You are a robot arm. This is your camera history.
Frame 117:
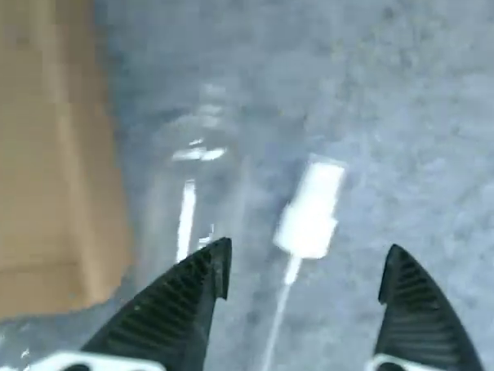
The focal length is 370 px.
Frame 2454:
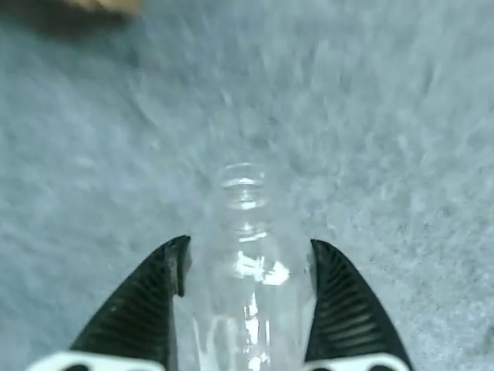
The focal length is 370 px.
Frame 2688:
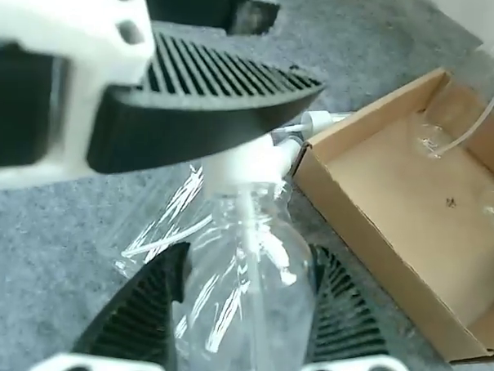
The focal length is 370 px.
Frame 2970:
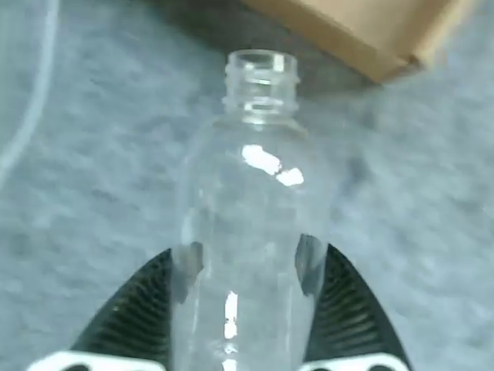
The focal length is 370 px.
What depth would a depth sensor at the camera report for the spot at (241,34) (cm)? 17.1 cm
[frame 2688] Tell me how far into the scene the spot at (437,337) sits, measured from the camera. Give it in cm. 20.5 cm
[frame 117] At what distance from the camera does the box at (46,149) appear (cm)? 16.9 cm
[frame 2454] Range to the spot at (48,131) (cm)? 17.6 cm
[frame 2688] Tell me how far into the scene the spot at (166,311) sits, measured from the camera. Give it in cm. 9.3 cm
